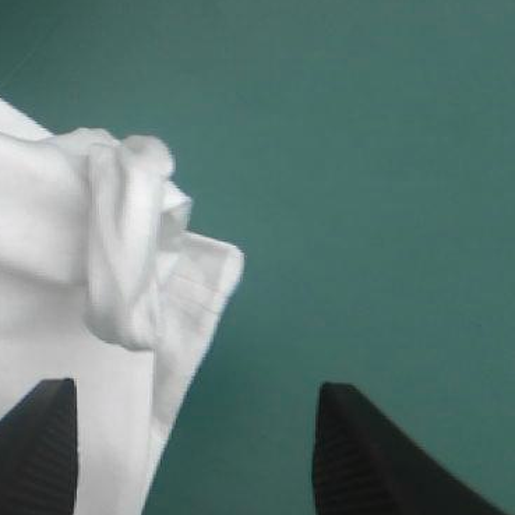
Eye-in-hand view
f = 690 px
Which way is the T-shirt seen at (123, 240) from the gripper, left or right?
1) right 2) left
2

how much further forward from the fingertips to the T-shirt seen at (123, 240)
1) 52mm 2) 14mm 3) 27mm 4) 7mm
1

